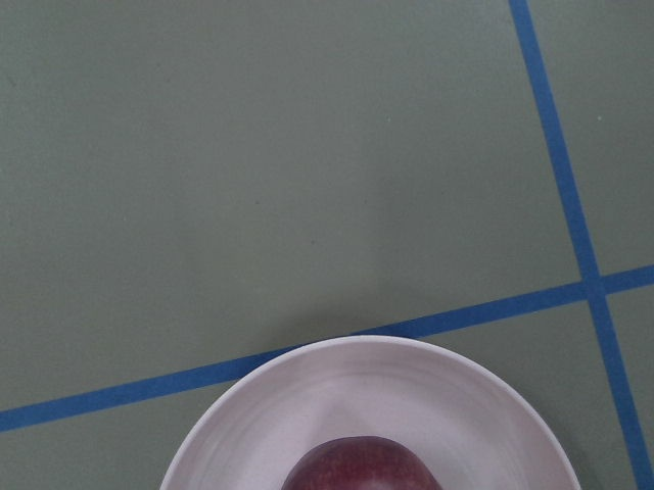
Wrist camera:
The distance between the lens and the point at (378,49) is 0.256 metres.
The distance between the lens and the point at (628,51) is 0.260 metres.
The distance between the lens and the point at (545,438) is 0.216 metres.
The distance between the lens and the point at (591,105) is 0.256 metres.
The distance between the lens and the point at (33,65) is 0.251 metres.
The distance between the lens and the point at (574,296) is 0.247 metres.
